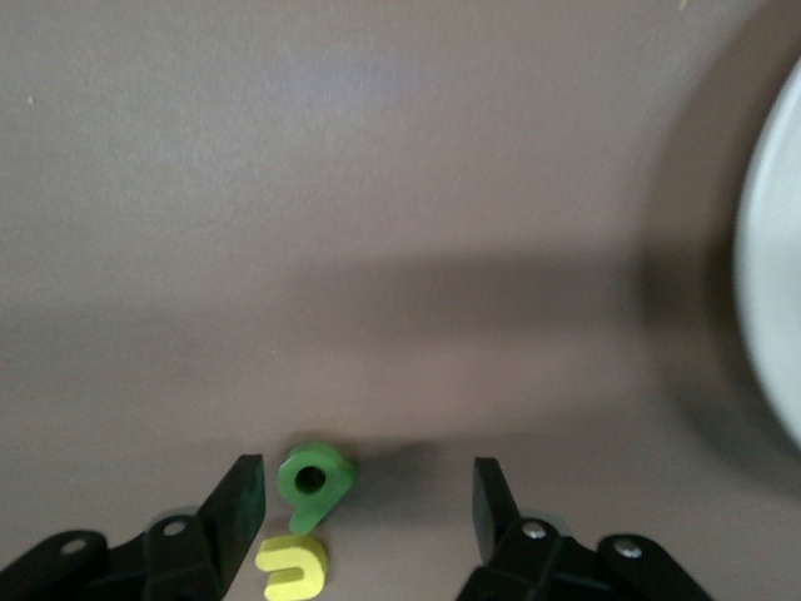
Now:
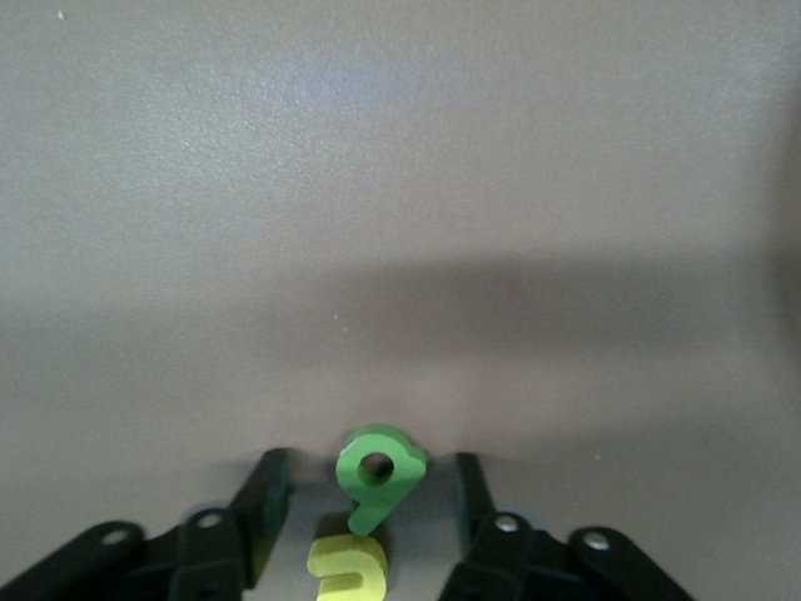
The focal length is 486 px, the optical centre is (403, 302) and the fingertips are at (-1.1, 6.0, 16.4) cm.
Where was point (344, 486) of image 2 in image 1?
[284, 494]
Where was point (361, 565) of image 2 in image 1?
[302, 560]
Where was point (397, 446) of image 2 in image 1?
[329, 460]
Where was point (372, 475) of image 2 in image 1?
[308, 484]
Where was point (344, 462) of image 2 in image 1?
[284, 474]
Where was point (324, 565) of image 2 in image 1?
[271, 561]
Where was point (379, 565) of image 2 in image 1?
[318, 560]
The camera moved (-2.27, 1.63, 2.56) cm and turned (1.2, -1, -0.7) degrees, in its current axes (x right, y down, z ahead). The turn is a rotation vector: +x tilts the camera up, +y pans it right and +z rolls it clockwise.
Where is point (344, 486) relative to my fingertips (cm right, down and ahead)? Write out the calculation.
Same point in image 1: (284, 494)
Lens distortion: small
Without the rotation = (284, 494) rotated by (-1.2, 1, 0.7) degrees = (290, 504)
Disparity in x = 290 − 344 = -54 px
Pixels from centre = 290 − 403 = -113 px
Depth = (focal length × move right − pixels from centre × move ahead) / disparity = (486 × (-2.27) − (-113) × 2.56) / (-54) = (-1103.22 − (-289.28)) / (-54) = -813.94 / (-54) = 15.1 cm
Right of the camera = (x − centre x) × depth / focal length = (344 − 403) × 15.1 / 486 = -1.8 cm
Down from the camera = (y − centre y) × depth / focal length = (486 − 302) × 15.1 / 486 = 5.7 cm
Offset = (right, down, depth) − fingertips = (-1.8, 5.7, 15.1) − (-1.1, 6.0, 16.4) = (-0.7, -0.3, -1.3) cm
Would the fingertips close on that exact spot? yes
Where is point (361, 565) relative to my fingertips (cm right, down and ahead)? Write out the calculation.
Same point in image 1: (302, 560)
Lens distortion: small
Without the rotation = (302, 560) rotated by (-1.2, 1, 0.7) degrees = (306, 571)
Disparity in x = 306 − 361 = -55 px
Pixels from centre = 306 − 403 = -97 px
Depth = (focal length × move right − pixels from centre × move ahead) / disparity = (486 × (-2.27) − (-97) × 2.56) / (-55) = (-1103.22 − (-248.32)) / (-55) = -854.9 / (-55) = 15.5 cm
Right of the camera = (x − centre x) × depth / focal length = (361 − 403) × 15.5 / 486 = -1.3 cm
Down from the camera = (y − centre y) × depth / focal length = (565 − 302) × 15.5 / 486 = 8.4 cm
Offset = (right, down, depth) − fingertips = (-1.3, 8.4, 15.5) − (-1.1, 6.0, 16.4) = (-0.2, 2.4, -0.9) cm
Would the fingertips close on that exact spot? no
